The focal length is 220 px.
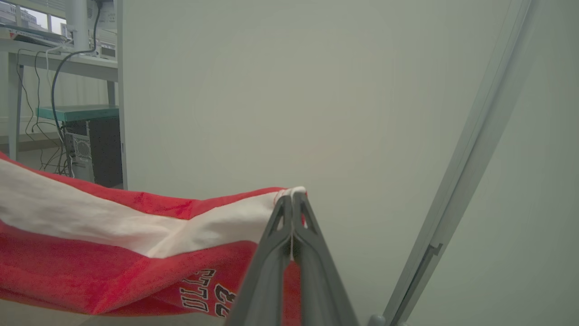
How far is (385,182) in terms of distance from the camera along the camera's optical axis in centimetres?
51.6

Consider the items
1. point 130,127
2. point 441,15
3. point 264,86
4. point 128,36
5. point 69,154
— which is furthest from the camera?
point 69,154

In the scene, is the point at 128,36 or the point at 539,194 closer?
the point at 539,194

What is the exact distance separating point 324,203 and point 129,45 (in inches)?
29.55

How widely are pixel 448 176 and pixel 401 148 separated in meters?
0.113

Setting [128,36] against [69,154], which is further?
[69,154]

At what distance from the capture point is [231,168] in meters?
0.654

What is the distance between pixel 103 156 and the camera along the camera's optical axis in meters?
1.256

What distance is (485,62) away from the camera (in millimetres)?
386

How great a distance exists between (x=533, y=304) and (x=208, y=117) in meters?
0.904

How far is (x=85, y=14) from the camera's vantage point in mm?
760

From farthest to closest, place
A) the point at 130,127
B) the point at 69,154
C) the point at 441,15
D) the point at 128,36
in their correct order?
1. the point at 69,154
2. the point at 130,127
3. the point at 128,36
4. the point at 441,15

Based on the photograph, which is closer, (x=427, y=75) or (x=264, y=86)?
(x=427, y=75)

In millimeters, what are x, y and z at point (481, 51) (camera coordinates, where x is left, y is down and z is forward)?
(-343, -232, 383)

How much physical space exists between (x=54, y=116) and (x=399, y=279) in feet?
4.773

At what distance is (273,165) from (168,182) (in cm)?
40.7

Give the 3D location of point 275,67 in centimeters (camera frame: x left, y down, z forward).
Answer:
(3.3, -27.1, 52.6)

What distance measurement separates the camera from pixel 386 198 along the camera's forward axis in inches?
20.65

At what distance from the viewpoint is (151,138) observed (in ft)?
2.412

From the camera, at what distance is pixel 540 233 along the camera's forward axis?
422mm

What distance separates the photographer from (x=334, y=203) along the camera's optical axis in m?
0.572

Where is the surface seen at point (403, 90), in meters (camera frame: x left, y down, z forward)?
(-0.231, -0.186, 0.449)

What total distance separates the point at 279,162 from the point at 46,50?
39.50 inches
